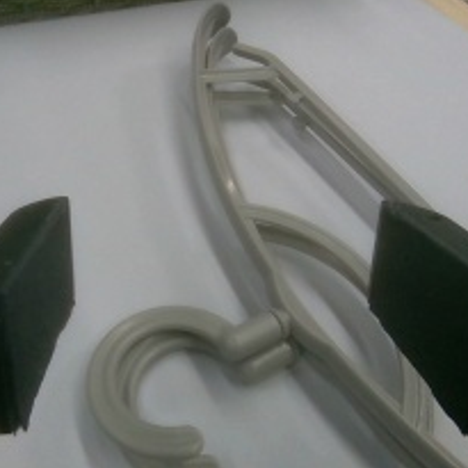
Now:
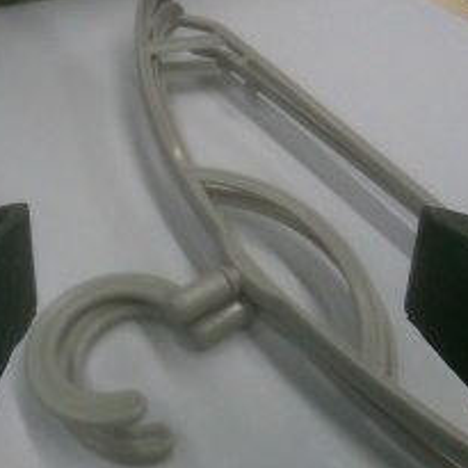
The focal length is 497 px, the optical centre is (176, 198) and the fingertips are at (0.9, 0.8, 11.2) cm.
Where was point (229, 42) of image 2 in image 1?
[283, 76]
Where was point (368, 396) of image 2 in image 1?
[401, 442]
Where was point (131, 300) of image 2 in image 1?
[183, 332]
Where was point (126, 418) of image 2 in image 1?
[183, 454]
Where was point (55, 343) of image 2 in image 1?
[115, 371]
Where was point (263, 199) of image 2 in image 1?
[312, 241]
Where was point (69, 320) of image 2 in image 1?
[127, 349]
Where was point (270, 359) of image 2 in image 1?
[311, 399]
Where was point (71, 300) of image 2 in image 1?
[129, 329]
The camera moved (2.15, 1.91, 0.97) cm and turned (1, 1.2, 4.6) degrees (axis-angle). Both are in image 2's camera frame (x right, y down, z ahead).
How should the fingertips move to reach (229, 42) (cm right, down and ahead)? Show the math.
Match in image 1: (283, 76)
Lens distortion: small
With the camera's turn undone = (283, 76) rotated by (-1, -1.2, -4.6) degrees = (262, 78)
Disparity in y = 78 - 42 = 36 px
Pixels from centre = 78 - 198 = -120 px
Depth = (focal length * move down - pixels from centre * move ahead) / disparity = (497 * 1.91 - (-120) * 0.97) / 36 = (949.27 - (-116.4)) / 36 = 1065.67 / 36 = 29.6 cm
Right of the camera = (x - centre x) * depth / focal length = (229 - 176) * 29.6 / 497 = 3.2 cm
Down from the camera = (y - centre y) * depth / focal length = (42 - 198) * 29.6 / 497 = -9.3 cm
Offset = (right, down, depth) - fingertips = (3.2, -9.3, 29.6) - (0.9, 0.8, 11.2) = (2.3, -10.1, 18.4) cm
If I closed now, would that point be between the fingertips? no
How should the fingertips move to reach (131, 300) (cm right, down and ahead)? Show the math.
Match in image 1: (183, 332)
Lens distortion: small
With the camera's turn undone = (183, 332) rotated by (-1, -1.2, -4.6) degrees = (184, 341)
Disparity in x = 184 - 131 = 53 px
Pixels from centre = 184 - 176 = 8 px
Depth = (focal length * move right - pixels from centre * move ahead) / disparity = (497 * 2.15 - 8 * 0.97) / 53 = (1068.55 - 7.76) / 53 = 1060.79 / 53 = 20.0 cm
Right of the camera = (x - centre x) * depth / focal length = (131 - 176) * 20.0 / 497 = -1.8 cm
Down from the camera = (y - centre y) * depth / focal length = (300 - 198) * 20.0 / 497 = 4.1 cm
Offset = (right, down, depth) - fingertips = (-1.8, 4.1, 20.0) - (0.9, 0.8, 11.2) = (-2.7, 3.3, 8.8) cm
If I closed now, would that point be between the fingertips? no
